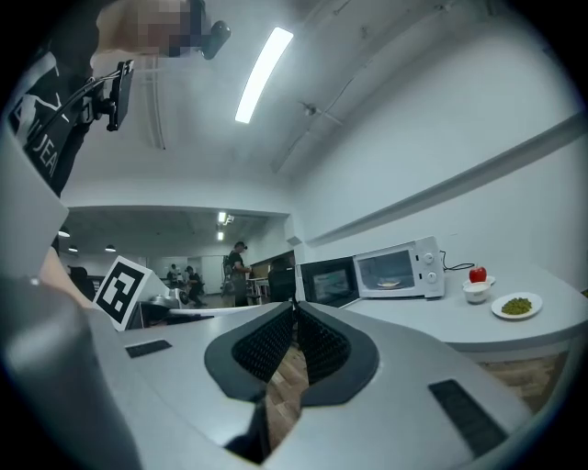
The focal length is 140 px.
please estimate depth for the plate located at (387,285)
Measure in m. 0.59
